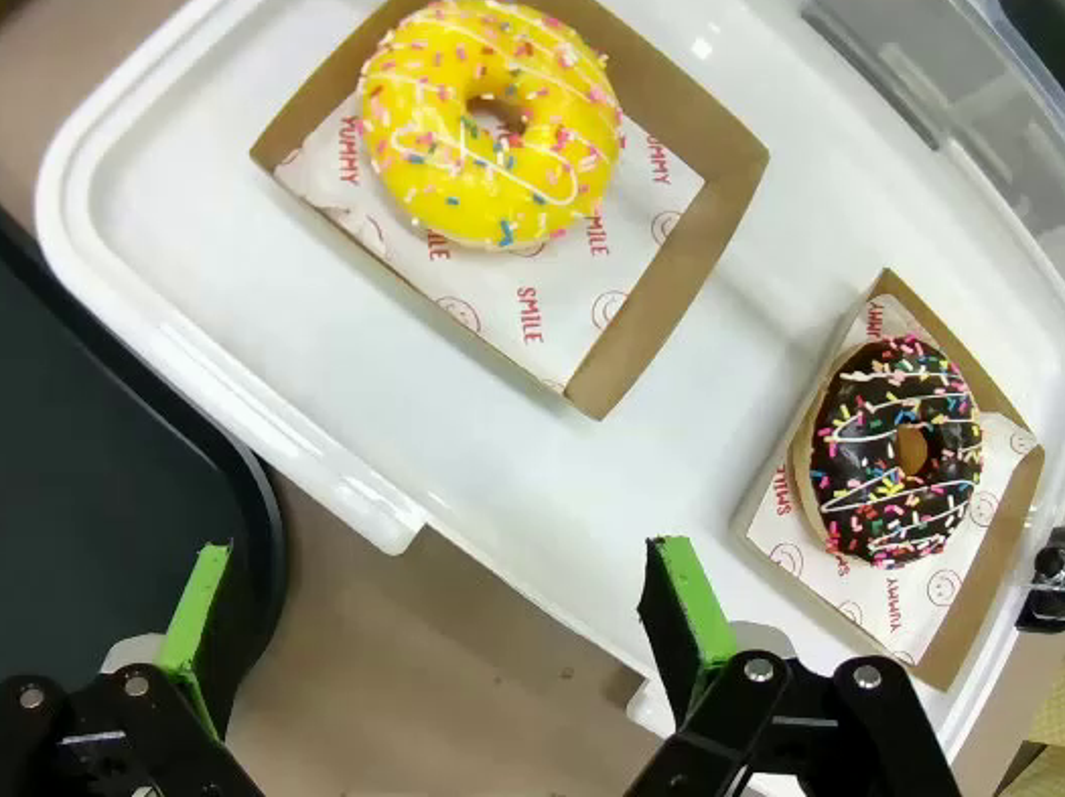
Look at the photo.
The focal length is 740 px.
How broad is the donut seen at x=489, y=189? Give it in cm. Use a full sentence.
The width of the donut seen at x=489, y=189 is 8.8 cm.
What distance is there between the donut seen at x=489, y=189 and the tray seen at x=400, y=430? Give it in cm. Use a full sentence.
Between the donut seen at x=489, y=189 and the tray seen at x=400, y=430, the distance is 8.5 cm.
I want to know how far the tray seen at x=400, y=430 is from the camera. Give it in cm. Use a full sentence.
The tray seen at x=400, y=430 lies at roughly 24.3 cm from the camera.
